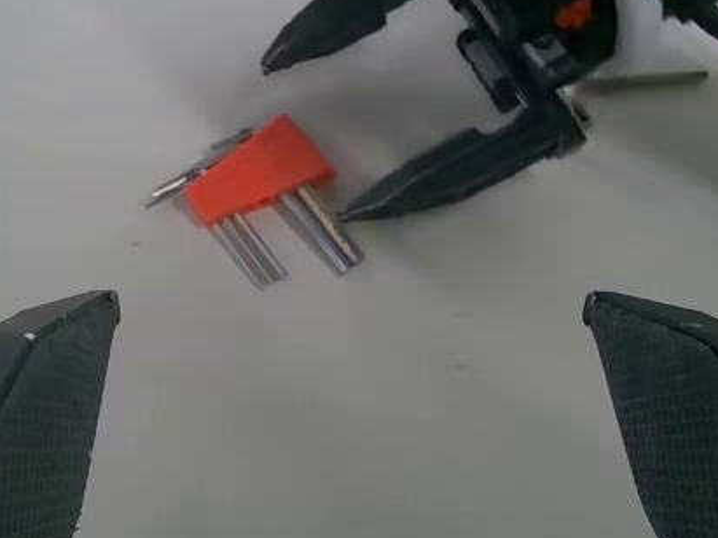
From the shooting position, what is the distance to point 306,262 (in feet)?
0.72

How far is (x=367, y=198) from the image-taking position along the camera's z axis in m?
0.22

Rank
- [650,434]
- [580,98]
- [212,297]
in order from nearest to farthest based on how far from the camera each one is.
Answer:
1. [650,434]
2. [212,297]
3. [580,98]

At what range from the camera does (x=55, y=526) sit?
7.4 cm

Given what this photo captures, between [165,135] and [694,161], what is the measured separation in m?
0.20

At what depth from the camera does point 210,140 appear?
0.24 metres

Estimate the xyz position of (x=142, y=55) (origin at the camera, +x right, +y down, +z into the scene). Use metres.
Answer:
(-0.083, -0.083, 0.258)

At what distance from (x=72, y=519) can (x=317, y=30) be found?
0.20m

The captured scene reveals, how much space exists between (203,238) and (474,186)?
8.6cm

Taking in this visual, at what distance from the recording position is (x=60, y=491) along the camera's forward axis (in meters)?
0.08

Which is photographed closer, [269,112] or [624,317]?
[624,317]

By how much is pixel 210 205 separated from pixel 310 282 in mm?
43

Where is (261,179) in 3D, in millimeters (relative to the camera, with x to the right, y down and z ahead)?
(-33, -31, 232)

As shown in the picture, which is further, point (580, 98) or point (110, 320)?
point (580, 98)

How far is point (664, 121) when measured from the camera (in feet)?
0.93

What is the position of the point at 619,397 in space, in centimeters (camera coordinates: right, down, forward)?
(3.6, 1.8, 10.0)

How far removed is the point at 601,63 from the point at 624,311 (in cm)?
14.7

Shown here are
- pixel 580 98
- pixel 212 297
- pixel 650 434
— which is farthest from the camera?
pixel 580 98

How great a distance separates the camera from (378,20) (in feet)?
0.81

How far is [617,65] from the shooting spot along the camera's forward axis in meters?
0.23

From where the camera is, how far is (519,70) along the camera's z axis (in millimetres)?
219

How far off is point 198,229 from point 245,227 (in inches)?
0.60

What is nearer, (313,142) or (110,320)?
(110,320)
